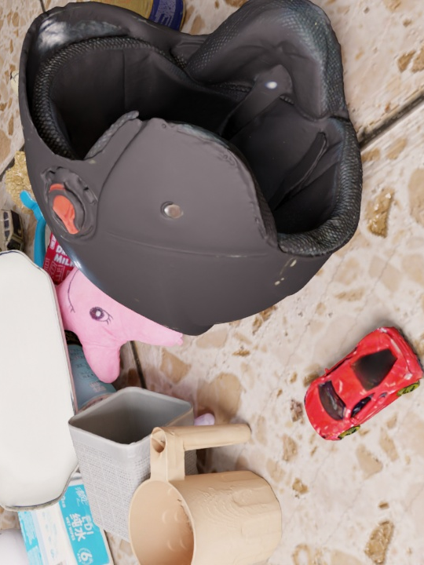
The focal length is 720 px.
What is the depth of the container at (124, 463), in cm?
66.9
